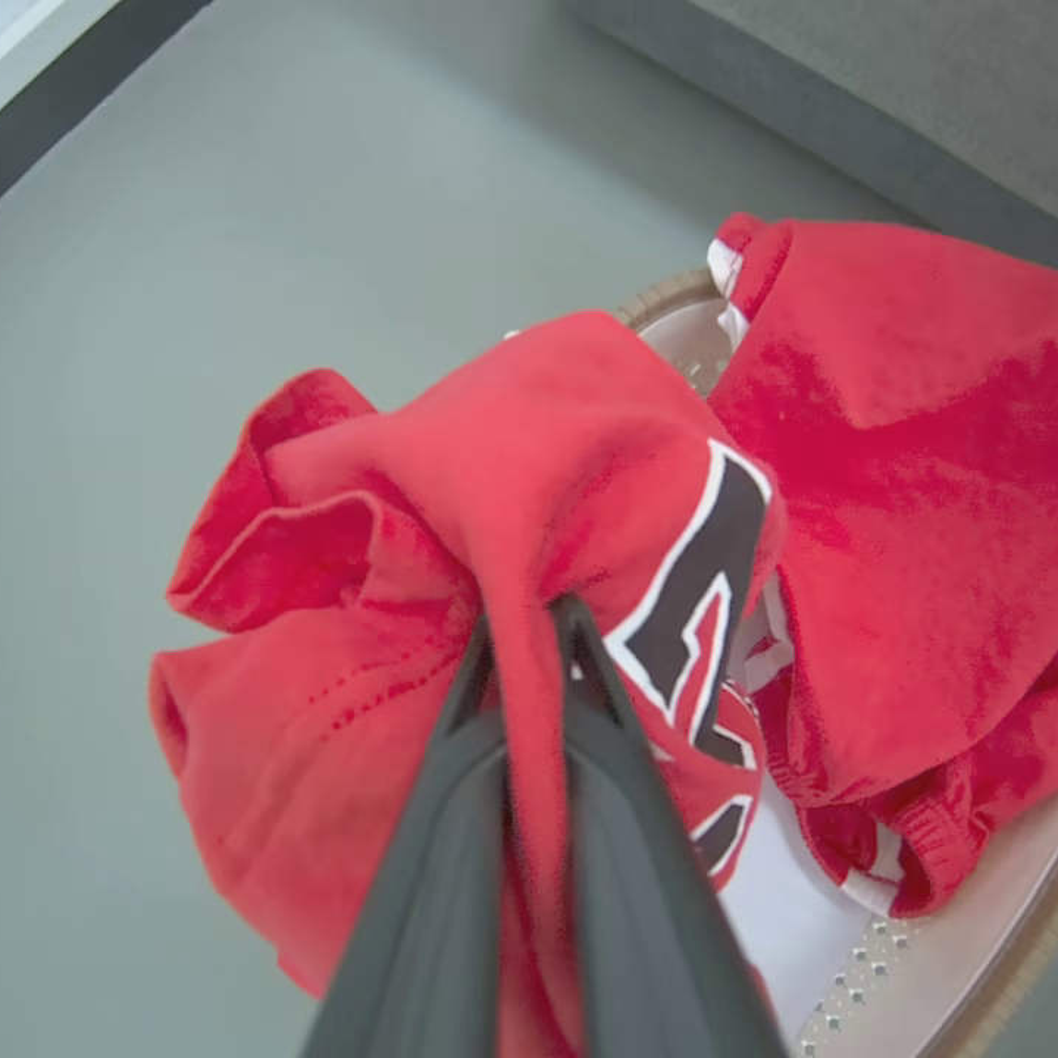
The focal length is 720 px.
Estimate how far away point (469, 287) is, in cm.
44.7
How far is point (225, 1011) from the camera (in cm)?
36.4
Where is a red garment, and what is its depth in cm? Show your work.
Position in the image: (960, 394)
Edge pixels: (941, 237), (1021, 811)
Size in pixels = √((1021 − 941)² + (811 − 237)²) = 580 px
Actual size ≈ 19.2 cm
Depth = focal length × actual size ÷ size in pixels = 720 × 19.2 ÷ 580 = 23.8 cm
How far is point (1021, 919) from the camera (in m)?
0.220
